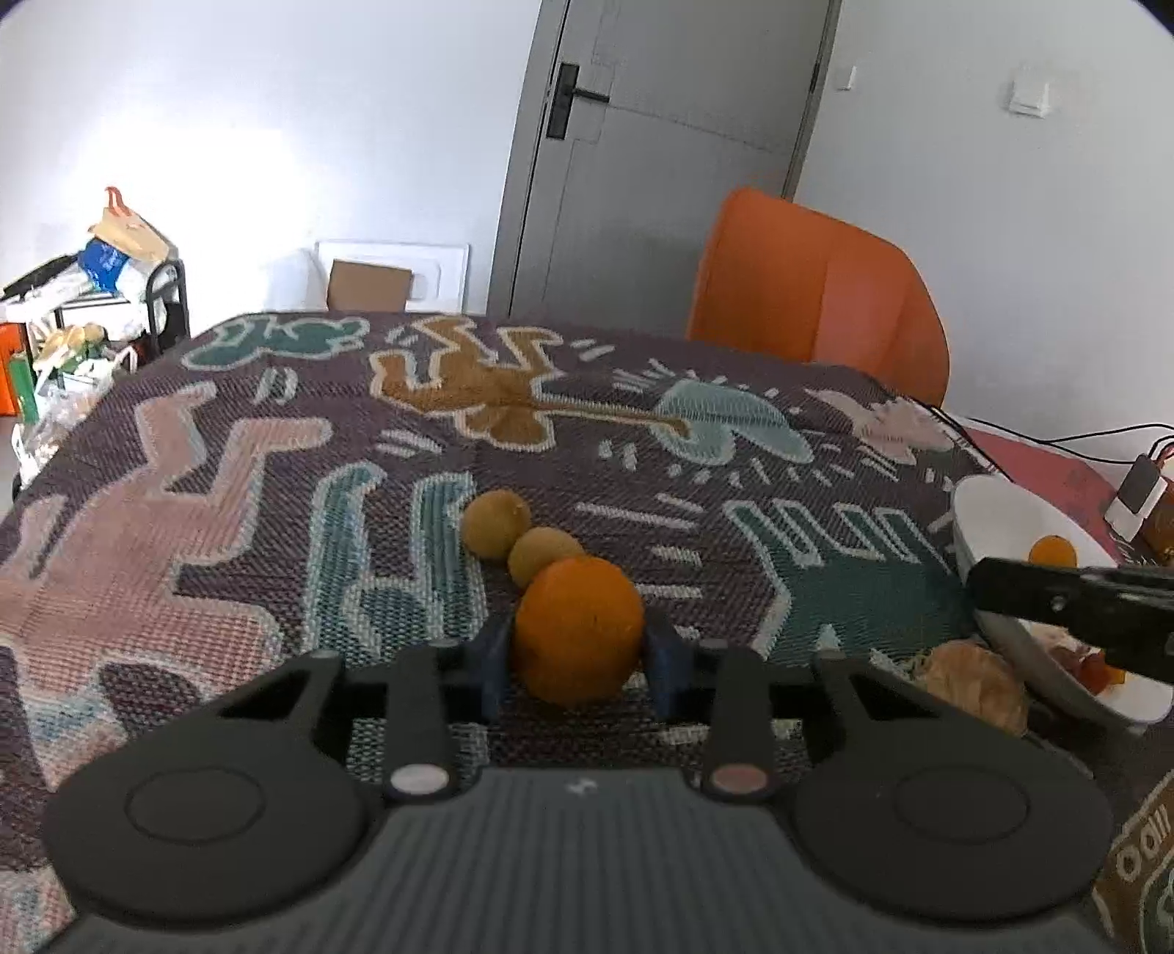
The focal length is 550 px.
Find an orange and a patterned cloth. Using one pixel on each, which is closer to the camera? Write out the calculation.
Orange: pixel (580, 614), depth: about 12.5 cm
Patterned cloth: pixel (263, 498), depth: about 20.7 cm
Comparison: 12.5 < 20.7
Answer: orange
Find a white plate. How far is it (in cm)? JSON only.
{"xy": [1000, 518], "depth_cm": 28.4}
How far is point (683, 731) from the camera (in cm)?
16.5
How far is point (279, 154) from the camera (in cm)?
116.4
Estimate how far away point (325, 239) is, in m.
1.35
